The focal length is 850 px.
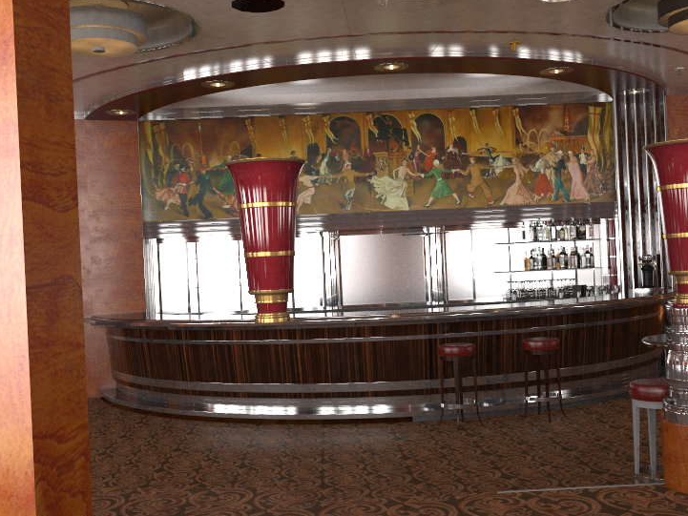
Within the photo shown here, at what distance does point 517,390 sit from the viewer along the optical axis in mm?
8501

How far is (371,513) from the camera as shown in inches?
149

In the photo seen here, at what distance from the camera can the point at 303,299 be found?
1135cm

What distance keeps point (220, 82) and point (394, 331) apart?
3.26 meters

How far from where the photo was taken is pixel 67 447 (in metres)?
1.78

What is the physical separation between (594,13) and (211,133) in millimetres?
5474

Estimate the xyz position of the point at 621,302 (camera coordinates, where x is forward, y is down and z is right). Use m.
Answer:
(8.68, 0.46, 2.85)

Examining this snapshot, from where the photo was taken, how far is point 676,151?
12.7 feet

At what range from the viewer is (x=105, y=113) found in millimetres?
10488

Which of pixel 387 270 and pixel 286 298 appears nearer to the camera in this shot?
pixel 286 298

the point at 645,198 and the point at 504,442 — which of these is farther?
the point at 645,198

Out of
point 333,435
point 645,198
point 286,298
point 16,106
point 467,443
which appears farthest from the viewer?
point 645,198

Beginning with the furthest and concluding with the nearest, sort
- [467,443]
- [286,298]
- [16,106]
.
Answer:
[467,443] > [286,298] > [16,106]

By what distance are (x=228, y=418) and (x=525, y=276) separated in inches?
182

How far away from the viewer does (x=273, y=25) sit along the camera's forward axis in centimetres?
725

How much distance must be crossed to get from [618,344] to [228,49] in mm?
5120

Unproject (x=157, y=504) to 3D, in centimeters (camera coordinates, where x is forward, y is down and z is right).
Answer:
(412, 120, -91)

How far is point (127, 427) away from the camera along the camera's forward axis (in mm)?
8499

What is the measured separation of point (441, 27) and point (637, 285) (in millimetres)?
5231

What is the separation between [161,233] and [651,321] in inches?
243

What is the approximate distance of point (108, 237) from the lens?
35.7ft

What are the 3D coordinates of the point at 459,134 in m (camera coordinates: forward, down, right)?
(11.22, -1.64, 1.53)

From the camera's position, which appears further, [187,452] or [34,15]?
[187,452]
